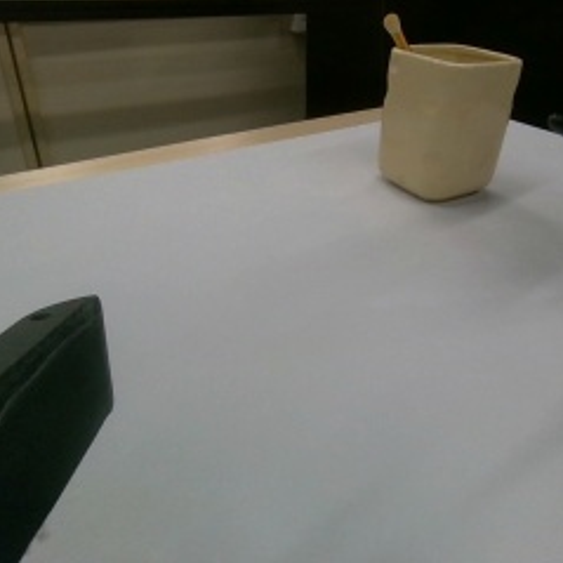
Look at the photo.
**Question:** Let's figure out how wide the cup is. Round it.
**Answer:** 10 centimetres

